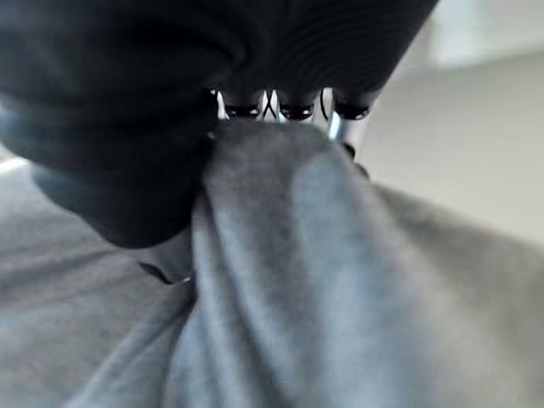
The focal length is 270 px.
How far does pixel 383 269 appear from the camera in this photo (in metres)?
0.07

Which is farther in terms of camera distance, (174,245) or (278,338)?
(174,245)

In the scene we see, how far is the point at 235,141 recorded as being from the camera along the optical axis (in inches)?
3.98

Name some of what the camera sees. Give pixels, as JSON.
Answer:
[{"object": "garment", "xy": [323, 280]}]

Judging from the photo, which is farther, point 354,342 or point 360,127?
point 360,127

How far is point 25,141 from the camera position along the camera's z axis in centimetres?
6.1

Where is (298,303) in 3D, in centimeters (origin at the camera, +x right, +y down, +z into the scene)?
(1.1, 2.5, 7.7)

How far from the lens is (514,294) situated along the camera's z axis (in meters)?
0.09

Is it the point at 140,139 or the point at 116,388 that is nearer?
the point at 140,139

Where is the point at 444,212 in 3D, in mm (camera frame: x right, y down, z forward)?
(74, -2, 108)

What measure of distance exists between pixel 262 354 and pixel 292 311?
1.4 centimetres

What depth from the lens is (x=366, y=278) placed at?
0.244 feet

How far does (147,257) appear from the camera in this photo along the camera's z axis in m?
0.10

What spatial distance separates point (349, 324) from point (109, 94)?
0.08 metres

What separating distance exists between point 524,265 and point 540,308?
0.049ft

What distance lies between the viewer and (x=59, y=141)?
6.0 cm

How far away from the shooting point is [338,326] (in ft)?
0.23

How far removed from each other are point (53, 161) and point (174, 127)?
0.03 metres
